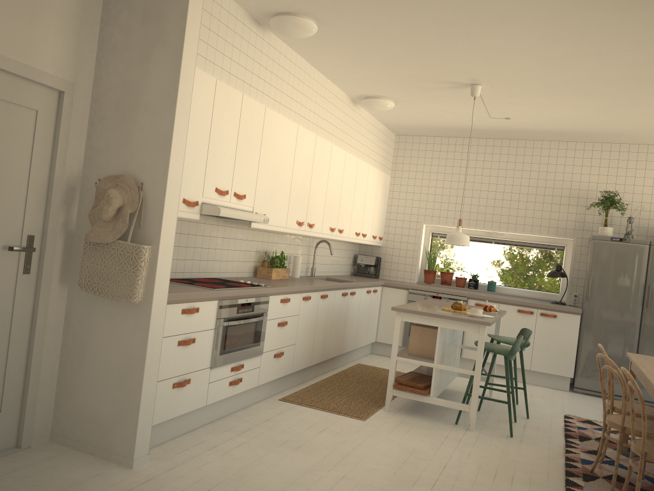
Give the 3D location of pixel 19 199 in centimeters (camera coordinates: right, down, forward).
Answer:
(-160, -22, 295)

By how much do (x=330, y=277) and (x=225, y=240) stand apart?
2.04 m

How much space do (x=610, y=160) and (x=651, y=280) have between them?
5.00 feet

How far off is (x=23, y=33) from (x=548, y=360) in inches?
229

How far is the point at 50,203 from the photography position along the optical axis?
3086 mm

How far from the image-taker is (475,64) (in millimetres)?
4583

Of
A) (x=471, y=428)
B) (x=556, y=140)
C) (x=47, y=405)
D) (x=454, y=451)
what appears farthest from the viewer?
(x=556, y=140)

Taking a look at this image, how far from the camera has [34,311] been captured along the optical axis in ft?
10.1

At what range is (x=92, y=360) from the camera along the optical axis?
10.4 feet

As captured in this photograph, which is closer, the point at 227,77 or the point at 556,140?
the point at 227,77

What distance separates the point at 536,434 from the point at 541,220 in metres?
3.17

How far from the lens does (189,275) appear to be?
4316 millimetres

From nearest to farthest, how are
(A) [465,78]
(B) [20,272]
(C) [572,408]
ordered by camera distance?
(B) [20,272] → (A) [465,78] → (C) [572,408]

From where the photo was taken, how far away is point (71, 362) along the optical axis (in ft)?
10.6

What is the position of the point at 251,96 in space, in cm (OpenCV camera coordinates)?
(-57, -108, 424)

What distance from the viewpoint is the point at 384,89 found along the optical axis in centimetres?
560

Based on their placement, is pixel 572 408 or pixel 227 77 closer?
pixel 227 77

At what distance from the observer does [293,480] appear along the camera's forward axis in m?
3.12

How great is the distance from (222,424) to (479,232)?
462cm

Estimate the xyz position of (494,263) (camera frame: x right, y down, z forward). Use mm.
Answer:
(2160, 289, 7324)

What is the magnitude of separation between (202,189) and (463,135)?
4422 mm

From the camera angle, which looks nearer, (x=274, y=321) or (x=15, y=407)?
(x=15, y=407)

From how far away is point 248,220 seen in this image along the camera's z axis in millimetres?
4156
